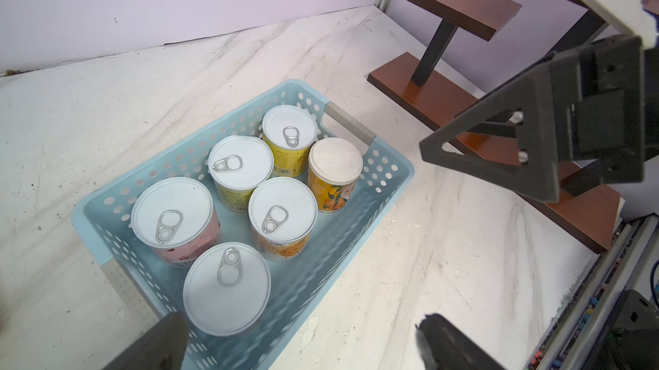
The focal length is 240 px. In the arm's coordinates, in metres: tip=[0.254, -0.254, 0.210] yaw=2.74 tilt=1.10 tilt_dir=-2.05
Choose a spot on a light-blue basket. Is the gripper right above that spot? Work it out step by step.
Light-blue basket: at (226, 365)
Spot straight below the gripper: (285, 351)
Error right in the image ≈ -0.051 m
Error up in the image ≈ -0.005 m
Image right, in the arm's axes = (cos(yaw), sin(yaw)) = (cos(2.74), sin(2.74)) = (-0.920, 0.391)
Image up, in the arm's axes = (-sin(yaw), cos(yaw)) = (-0.391, -0.920)
Move = error right * image right + error up * image up = -0.051 * (-0.920, 0.391) + (-0.005) * (-0.391, -0.920) = (0.049, -0.015) m
Target = tip + move = (0.254, -0.254) + (0.049, -0.015) = (0.303, -0.269) m
Distance to move = sqrt(0.049^2 + (-0.015)^2) = 0.051 m
Lined up (within 0.02 m)? 0.051 >= 0.02, so no
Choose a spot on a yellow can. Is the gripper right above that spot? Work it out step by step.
Yellow can: at (241, 157)
Spot straight below the gripper: (285, 351)
Error right in the image ≈ -0.060 m
Error up in the image ≈ 0.185 m
Image right, in the arm's axes = (cos(yaw), sin(yaw)) = (cos(2.74), sin(2.74)) = (-0.920, 0.391)
Image up, in the arm's axes = (-sin(yaw), cos(yaw)) = (-0.391, -0.920)
Move = error right * image right + error up * image up = -0.060 * (-0.920, 0.391) + 0.185 * (-0.391, -0.920) = (-0.017, -0.194) m
Target = tip + move = (0.254, -0.254) + (-0.017, -0.194) = (0.237, -0.448) m
Distance to move = sqrt((-0.017)^2 + (-0.194)^2) = 0.195 m
Lined up (within 0.02 m)? 0.195 >= 0.02, so no
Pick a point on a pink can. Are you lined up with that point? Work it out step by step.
Pink can: at (176, 225)
Spot straight below the gripper: (285, 351)
Error right in the image ≈ -0.109 m
Error up in the image ≈ 0.099 m
Image right, in the arm's axes = (cos(yaw), sin(yaw)) = (cos(2.74), sin(2.74)) = (-0.920, 0.391)
Image up, in the arm's axes = (-sin(yaw), cos(yaw)) = (-0.391, -0.920)
Move = error right * image right + error up * image up = -0.109 * (-0.920, 0.391) + 0.099 * (-0.391, -0.920) = (0.062, -0.134) m
Target = tip + move = (0.254, -0.254) + (0.062, -0.134) = (0.316, -0.388) m
Distance to move = sqrt(0.062^2 + (-0.134)^2) = 0.148 m
Lined up (within 0.02 m)? 0.148 >= 0.02, so no
